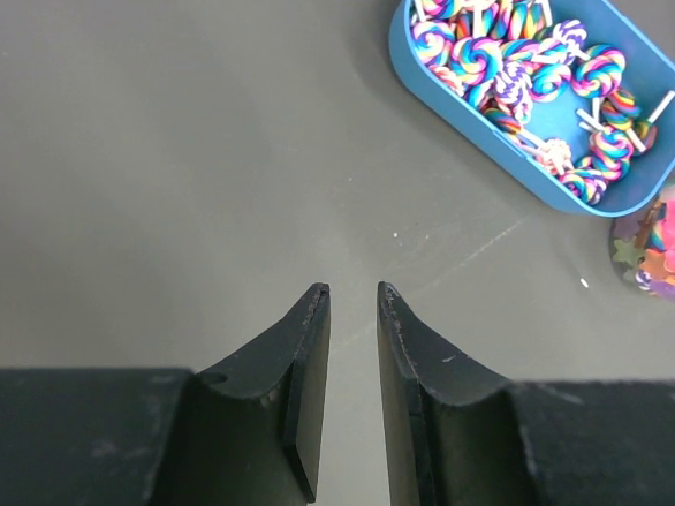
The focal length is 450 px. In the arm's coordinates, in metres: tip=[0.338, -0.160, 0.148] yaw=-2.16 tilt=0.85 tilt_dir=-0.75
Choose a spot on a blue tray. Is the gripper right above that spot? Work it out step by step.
Blue tray: pixel (651, 75)
Going straight down, the gripper lands at: (316, 260)
Gap right in the image: about 0.203 m
Gap up in the image: about 0.112 m
Image right, in the arm's axes = (cos(yaw), sin(yaw)) = (cos(-2.16), sin(-2.16)) = (-0.556, -0.831)
Image up, in the arm's axes = (-sin(yaw), cos(yaw)) = (0.831, -0.556)
Move = gap right * image right + gap up * image up = 0.203 * (-0.556, -0.831) + 0.112 * (0.831, -0.556) = (-0.020, -0.231) m
New position = tip + move = (0.338, -0.160) + (-0.020, -0.231) = (0.318, -0.391) m
Distance to move = sqrt((-0.020)^2 + (-0.231)^2) = 0.232 m
Lined up (within 0.02 m)? 0.232 >= 0.02, so no
